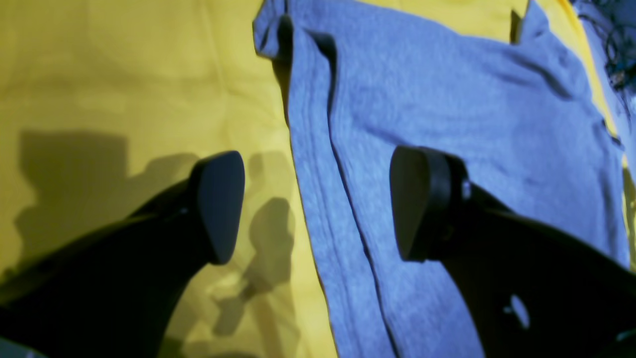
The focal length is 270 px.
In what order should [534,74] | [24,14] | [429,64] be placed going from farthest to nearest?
[534,74] > [429,64] > [24,14]

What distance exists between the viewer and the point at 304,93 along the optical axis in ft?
0.701

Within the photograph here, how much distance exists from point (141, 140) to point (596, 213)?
1.932 feet

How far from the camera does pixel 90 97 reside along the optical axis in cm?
15.6

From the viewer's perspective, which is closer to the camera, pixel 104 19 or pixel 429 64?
pixel 104 19

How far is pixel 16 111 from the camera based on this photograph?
140 mm

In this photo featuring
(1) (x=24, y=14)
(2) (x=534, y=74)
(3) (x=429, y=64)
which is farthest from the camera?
(2) (x=534, y=74)

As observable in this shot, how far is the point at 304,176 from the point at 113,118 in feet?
0.401

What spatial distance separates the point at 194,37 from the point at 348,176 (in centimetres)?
14.8

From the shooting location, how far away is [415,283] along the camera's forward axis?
8.61 inches

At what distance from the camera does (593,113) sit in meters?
0.466

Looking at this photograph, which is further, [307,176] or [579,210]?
[579,210]

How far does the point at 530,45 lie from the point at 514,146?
181 mm

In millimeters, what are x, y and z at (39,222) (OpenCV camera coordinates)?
(-146, 21, 136)

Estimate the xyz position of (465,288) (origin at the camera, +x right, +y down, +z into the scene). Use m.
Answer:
(0.040, 0.030, 0.076)

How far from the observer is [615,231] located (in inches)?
16.35

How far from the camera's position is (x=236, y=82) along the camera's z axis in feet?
0.634

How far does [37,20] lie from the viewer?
0.150m

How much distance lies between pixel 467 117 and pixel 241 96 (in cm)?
24.5

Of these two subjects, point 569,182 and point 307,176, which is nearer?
point 307,176

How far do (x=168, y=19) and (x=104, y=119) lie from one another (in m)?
0.081

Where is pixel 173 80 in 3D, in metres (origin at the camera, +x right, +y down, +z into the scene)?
(-0.098, -0.066, 0.176)

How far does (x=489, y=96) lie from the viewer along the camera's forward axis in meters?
0.331
